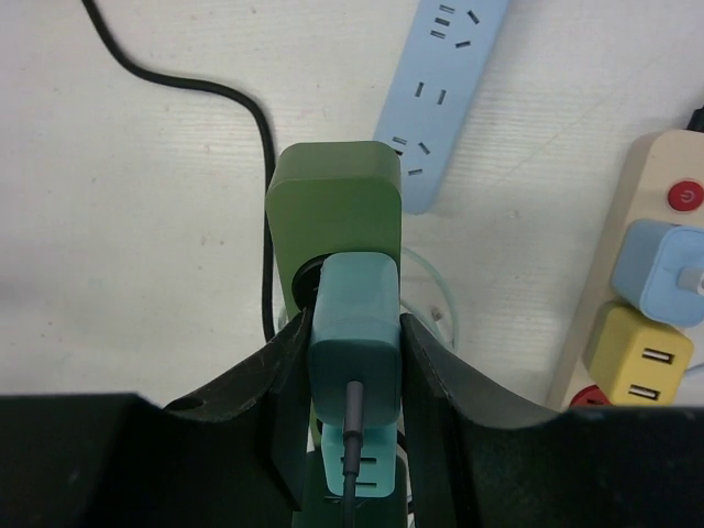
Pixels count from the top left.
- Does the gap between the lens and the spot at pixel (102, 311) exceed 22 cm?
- yep
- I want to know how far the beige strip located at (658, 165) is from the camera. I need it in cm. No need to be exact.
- 21 cm
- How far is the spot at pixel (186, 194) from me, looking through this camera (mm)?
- 311 mm
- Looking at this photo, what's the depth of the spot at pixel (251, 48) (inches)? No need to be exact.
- 11 in
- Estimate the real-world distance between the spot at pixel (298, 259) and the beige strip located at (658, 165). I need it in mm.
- 188 mm
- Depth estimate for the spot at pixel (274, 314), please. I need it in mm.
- 313 mm
